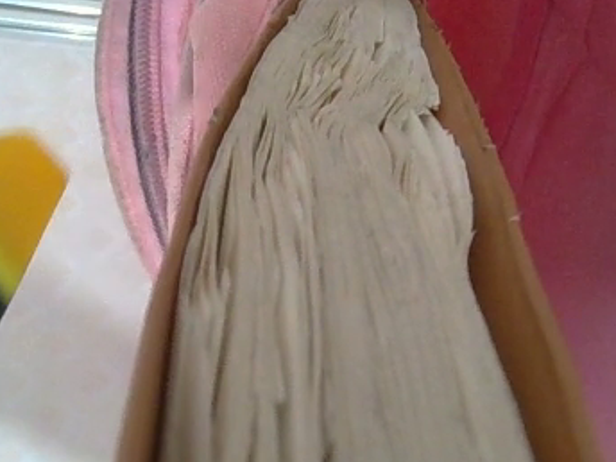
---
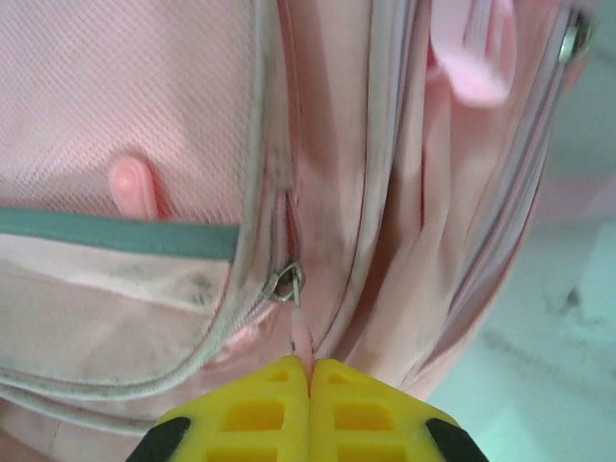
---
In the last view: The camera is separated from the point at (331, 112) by 10.8cm.
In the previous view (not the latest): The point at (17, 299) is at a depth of 62.9cm.
